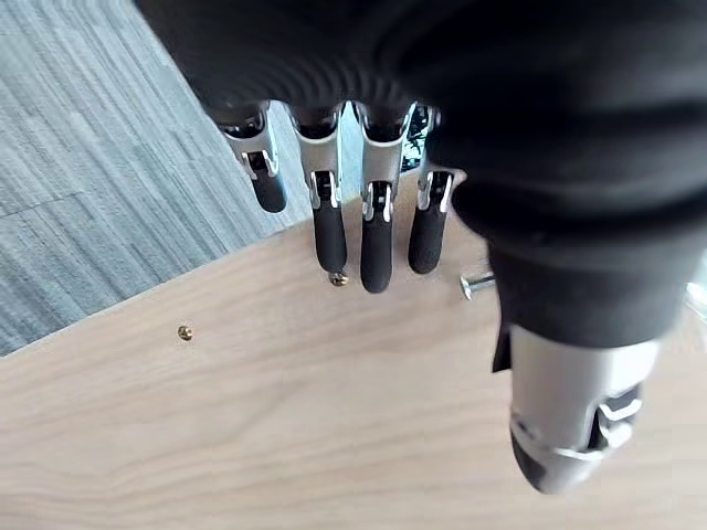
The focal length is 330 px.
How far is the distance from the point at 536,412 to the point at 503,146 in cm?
4.6

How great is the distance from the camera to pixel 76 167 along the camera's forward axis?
0.796 meters

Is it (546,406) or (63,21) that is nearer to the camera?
(546,406)

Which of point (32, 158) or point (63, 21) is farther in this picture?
point (63, 21)

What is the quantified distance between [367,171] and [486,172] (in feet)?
0.287

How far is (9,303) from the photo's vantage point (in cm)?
60.4

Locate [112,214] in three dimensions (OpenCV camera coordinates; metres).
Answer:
(-0.637, -0.153, 0.844)

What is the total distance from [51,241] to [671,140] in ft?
3.141

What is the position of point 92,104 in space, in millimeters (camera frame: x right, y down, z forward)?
(-723, -453, 883)

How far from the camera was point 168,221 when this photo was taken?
39.54 inches

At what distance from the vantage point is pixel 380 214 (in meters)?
0.145

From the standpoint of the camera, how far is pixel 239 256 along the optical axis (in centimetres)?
14.4

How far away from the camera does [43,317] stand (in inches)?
25.44

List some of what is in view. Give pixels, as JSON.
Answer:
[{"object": "small screw", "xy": [339, 279]}]

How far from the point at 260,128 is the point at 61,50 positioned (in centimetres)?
115.2

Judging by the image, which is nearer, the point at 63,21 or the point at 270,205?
the point at 270,205

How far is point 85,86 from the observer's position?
88.1cm

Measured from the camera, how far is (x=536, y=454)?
64 millimetres
